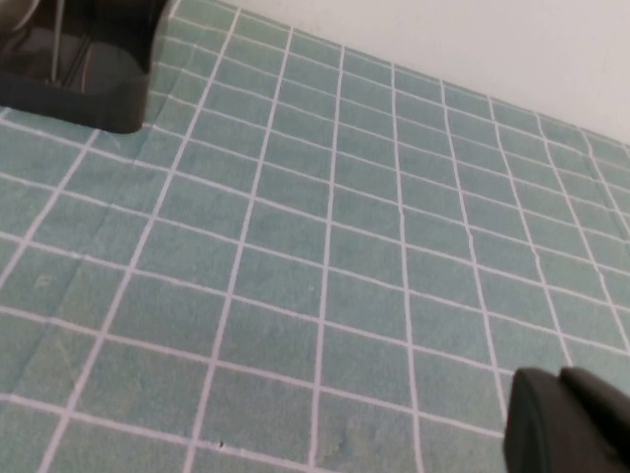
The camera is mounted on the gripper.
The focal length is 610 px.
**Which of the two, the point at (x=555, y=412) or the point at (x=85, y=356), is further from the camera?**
Farther: the point at (x=85, y=356)

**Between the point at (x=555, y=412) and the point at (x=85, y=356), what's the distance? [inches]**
Estimated: 7.8 in.

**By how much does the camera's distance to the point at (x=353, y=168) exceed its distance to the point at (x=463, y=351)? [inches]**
The point at (x=353, y=168) is 3.8 in farther back.

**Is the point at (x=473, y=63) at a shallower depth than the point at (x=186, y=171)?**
No

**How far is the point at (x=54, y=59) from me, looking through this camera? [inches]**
That's 15.5 in.

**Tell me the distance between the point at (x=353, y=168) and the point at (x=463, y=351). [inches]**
Straight line: 5.9 in.

